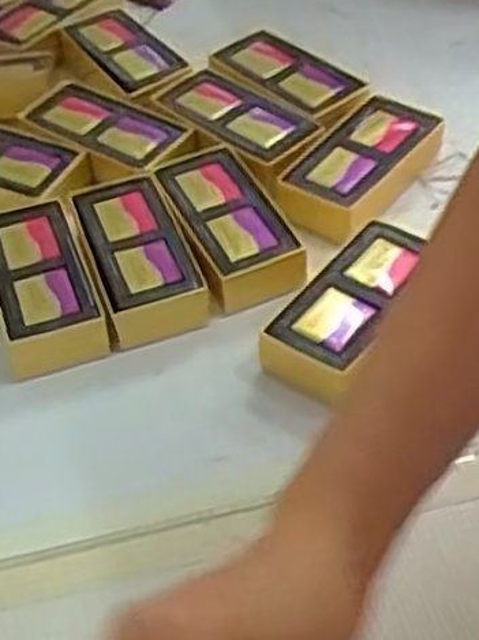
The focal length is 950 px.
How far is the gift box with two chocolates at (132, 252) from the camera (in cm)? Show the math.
Opposite edges: (120, 180), (168, 338)
Actual size ≈ 10.0 cm
Size in pixels = √((168 − 120)² + (338 − 180)²) = 165 px
Depth = focal length × actual size / size in pixels = 950 × 10.0 / 165 = 57.6 cm
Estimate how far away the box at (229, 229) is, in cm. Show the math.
Opposite edges: (200, 150), (272, 300)
Actual size ≈ 10.2 cm
Size in pixels = √((272 − 200)² + (300 − 150)²) = 166 px
Depth = focal length × actual size / size in pixels = 950 × 10.2 / 166 = 58.4 cm
